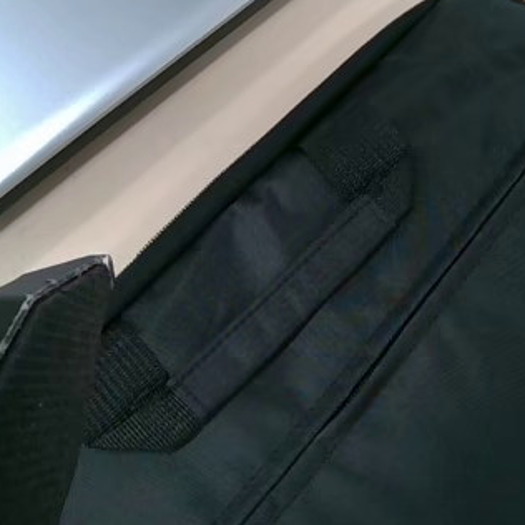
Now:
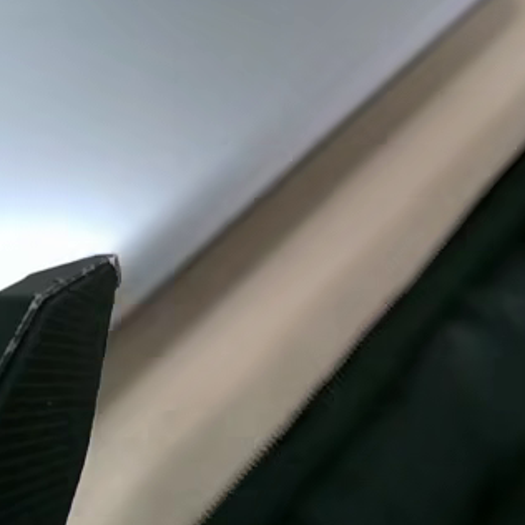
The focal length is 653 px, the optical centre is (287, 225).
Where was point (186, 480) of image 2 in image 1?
hidden
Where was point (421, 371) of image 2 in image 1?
[213, 230]
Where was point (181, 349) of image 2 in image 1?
[71, 226]
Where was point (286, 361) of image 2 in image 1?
[140, 233]
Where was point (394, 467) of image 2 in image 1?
[186, 284]
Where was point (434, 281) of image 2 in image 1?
[230, 176]
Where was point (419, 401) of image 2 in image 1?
[208, 247]
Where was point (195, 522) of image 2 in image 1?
hidden
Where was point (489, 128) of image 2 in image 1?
[300, 78]
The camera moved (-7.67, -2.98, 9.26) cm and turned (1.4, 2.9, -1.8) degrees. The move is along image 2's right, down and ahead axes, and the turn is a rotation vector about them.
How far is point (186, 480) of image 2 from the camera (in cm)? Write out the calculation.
Same point in image 1: hidden, so can't triangulate
Depth by eye ~ 16.5 cm
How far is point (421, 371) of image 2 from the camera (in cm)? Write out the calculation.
Same point in image 1: (213, 230)
Lens distortion: small
Without the rotation = (213, 230) rotated by (-1.4, -2.9, 1.8) degrees = (179, 243)
Shift in x = 179 - 421 = -242 px
Pixels from centre = 179 - 287 = -108 px
Depth = (focal length * move right - pixels from centre * move ahead) / shift = (653 * (-7.67) - (-108) * 9.26) / (-242) = (-5008.51 - (-1000.08)) / (-242) = -4008.43 / (-242) = 16.6 cm
